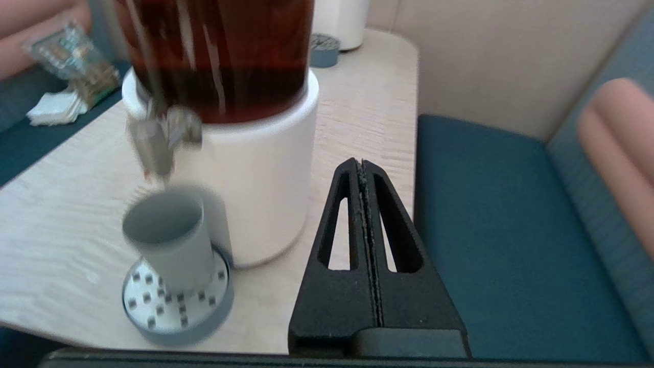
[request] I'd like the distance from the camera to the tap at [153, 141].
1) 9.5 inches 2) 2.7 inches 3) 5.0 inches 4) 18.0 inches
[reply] 1
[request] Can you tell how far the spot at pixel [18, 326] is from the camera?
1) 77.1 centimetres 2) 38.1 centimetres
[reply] 2
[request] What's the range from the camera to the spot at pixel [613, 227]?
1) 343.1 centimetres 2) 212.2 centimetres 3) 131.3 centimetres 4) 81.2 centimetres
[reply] 4
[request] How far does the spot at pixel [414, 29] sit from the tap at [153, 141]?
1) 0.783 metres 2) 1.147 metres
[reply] 2
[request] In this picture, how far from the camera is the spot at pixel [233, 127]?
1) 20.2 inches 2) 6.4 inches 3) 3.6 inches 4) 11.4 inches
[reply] 4
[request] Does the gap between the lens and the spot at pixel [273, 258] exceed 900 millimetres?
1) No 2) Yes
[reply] 1
